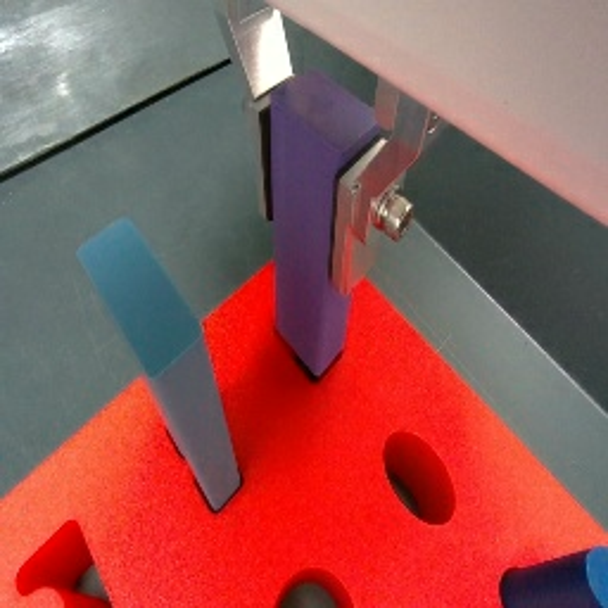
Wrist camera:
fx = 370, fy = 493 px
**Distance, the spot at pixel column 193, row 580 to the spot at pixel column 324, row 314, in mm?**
About 102 millimetres, straight-line.

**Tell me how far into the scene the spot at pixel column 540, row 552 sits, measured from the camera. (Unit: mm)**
Depth: 163 millimetres.

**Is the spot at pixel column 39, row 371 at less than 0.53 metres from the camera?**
Yes

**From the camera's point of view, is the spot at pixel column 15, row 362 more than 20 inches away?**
No

